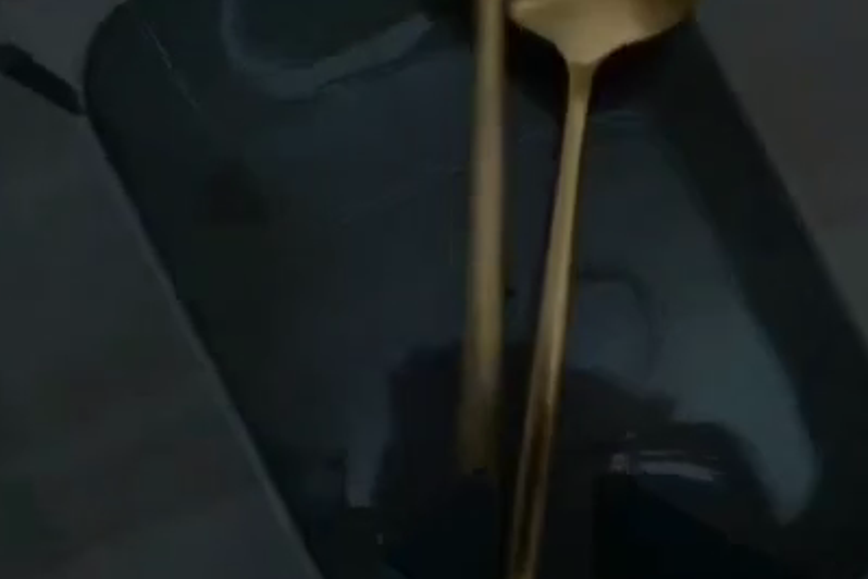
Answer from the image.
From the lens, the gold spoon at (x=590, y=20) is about 133 mm away.
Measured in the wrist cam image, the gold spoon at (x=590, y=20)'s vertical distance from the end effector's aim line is 75 mm up.
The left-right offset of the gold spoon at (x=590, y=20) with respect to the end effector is 9 mm right.
